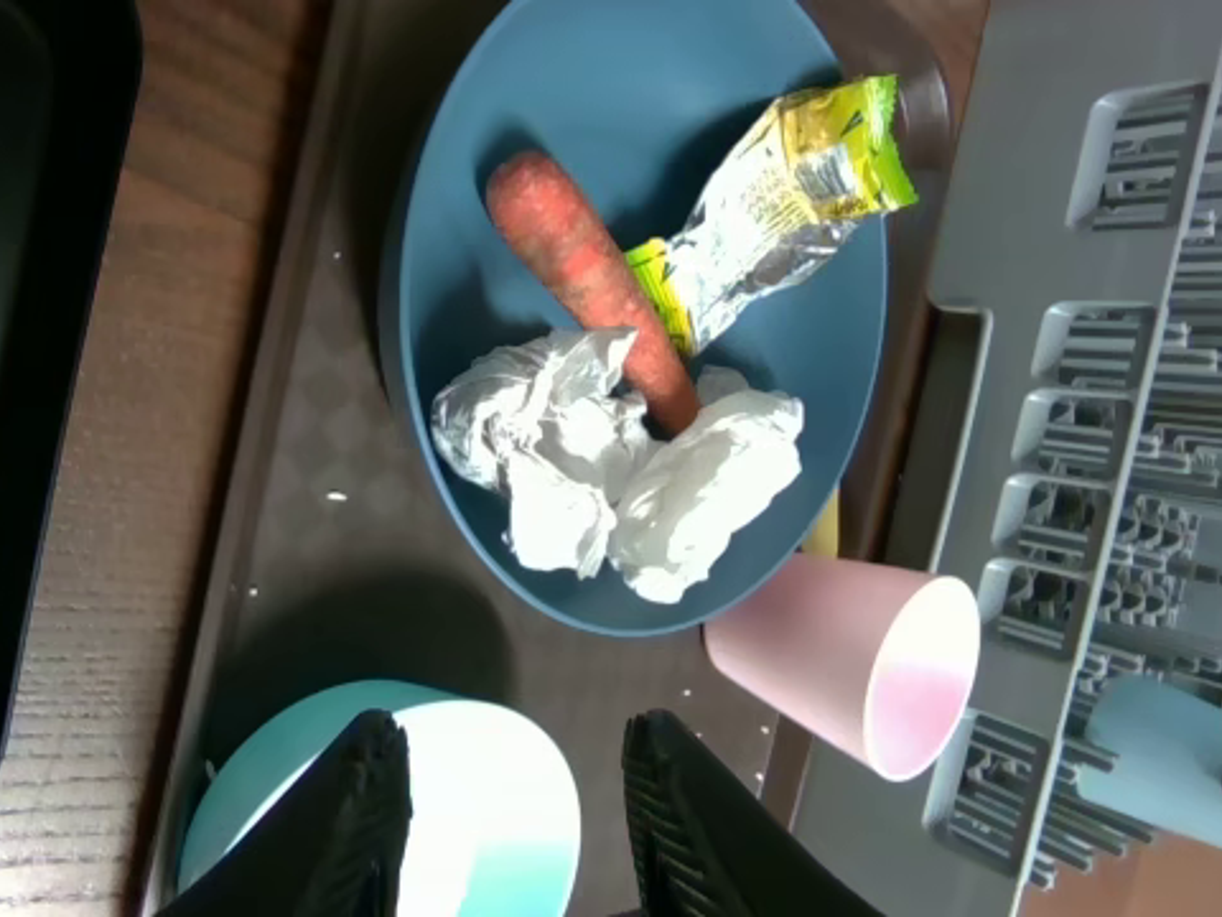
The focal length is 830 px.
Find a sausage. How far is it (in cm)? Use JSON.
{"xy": [543, 217], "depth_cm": 23.6}
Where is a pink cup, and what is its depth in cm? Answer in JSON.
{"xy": [849, 645], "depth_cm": 28.4}
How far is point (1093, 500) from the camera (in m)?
0.353
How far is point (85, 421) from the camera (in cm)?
20.1
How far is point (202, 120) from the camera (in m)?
0.206
